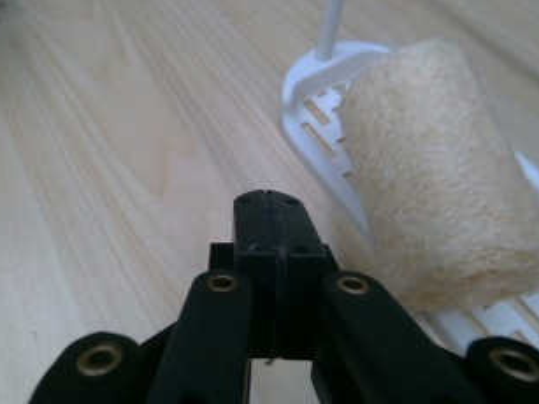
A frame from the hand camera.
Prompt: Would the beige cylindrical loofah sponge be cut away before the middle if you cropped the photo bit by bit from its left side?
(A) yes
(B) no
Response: B

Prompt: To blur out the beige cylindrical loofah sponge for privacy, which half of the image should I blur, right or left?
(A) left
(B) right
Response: B

